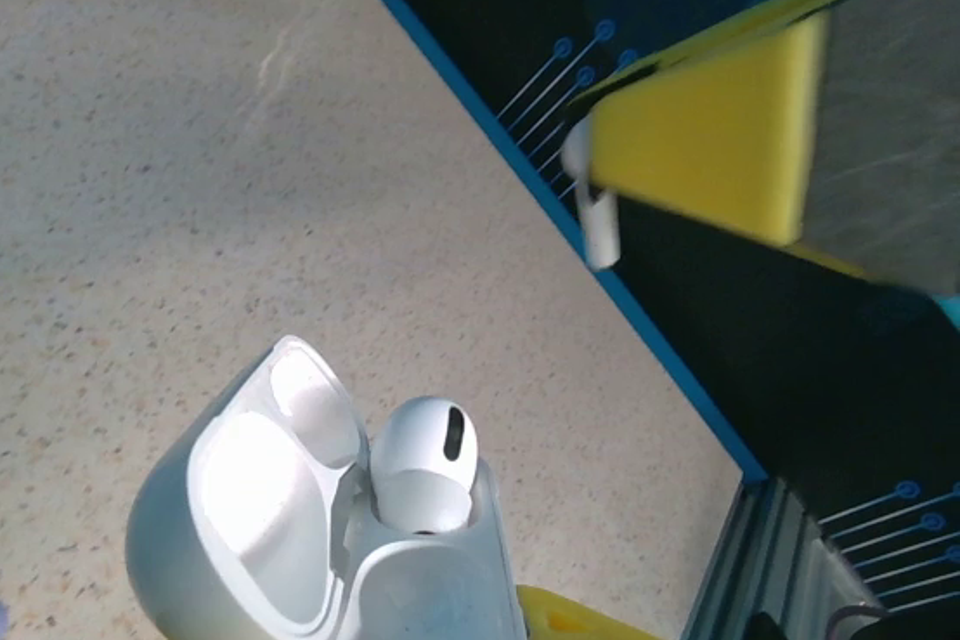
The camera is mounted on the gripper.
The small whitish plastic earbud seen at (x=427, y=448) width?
around 0.015 m

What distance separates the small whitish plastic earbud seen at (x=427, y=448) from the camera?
around 0.088 m

